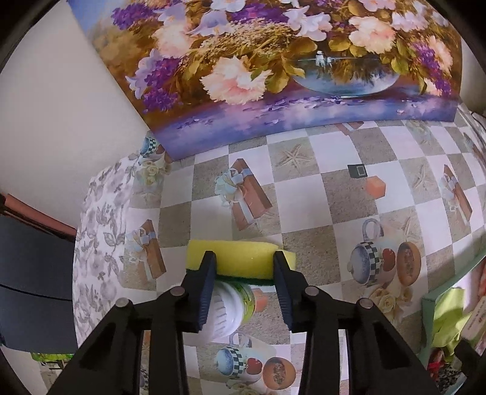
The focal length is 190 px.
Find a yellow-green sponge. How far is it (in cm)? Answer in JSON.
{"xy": [245, 261], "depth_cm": 12.0}
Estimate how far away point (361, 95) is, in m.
0.19
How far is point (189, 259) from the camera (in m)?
0.14
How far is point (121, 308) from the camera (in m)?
0.06
